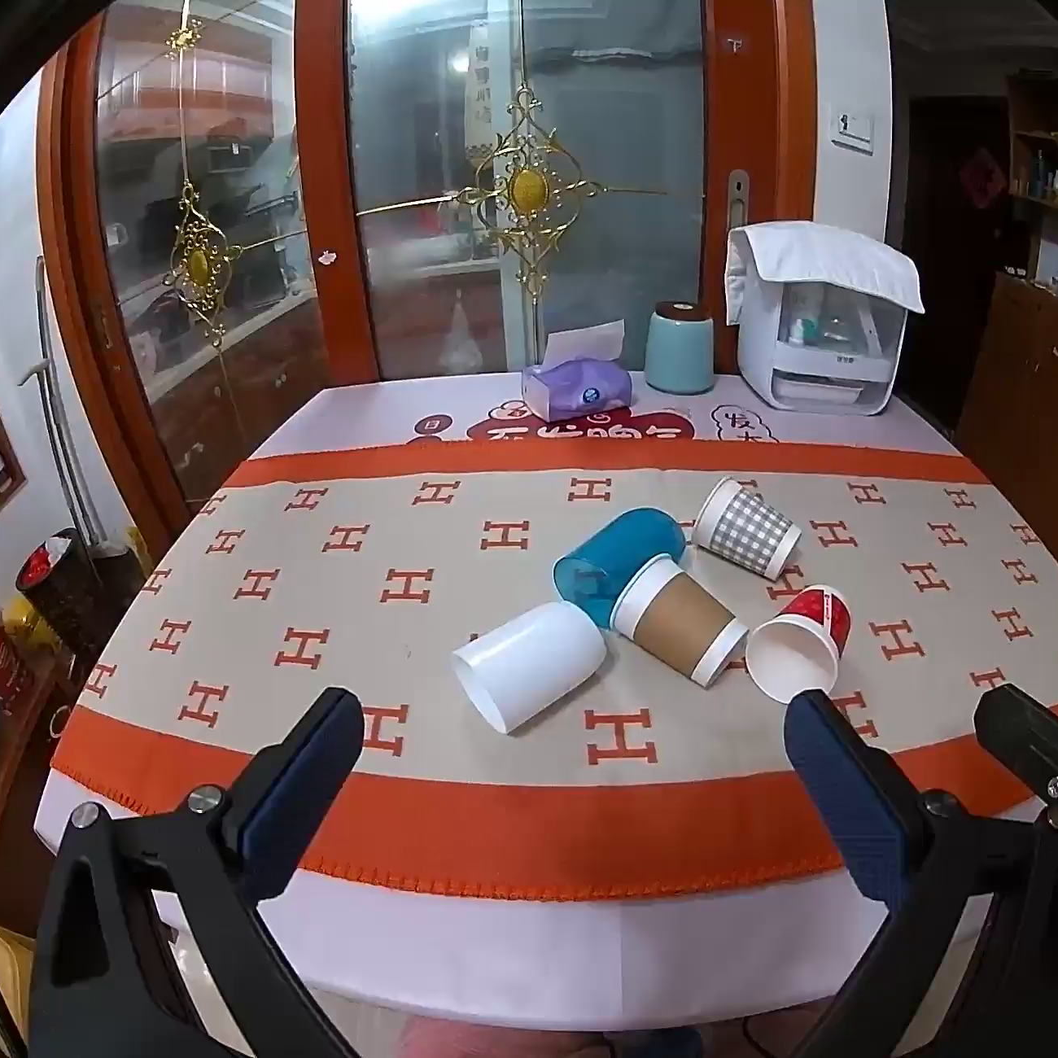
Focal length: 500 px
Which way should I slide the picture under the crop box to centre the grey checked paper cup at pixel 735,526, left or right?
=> left
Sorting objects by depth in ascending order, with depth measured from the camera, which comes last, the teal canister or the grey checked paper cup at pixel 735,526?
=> the teal canister
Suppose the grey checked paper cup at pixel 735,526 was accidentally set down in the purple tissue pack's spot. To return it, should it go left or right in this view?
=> right
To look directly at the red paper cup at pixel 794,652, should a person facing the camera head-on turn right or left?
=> left
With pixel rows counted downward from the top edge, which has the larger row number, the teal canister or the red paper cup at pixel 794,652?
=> the red paper cup
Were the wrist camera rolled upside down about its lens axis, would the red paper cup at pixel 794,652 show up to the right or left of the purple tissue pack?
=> left
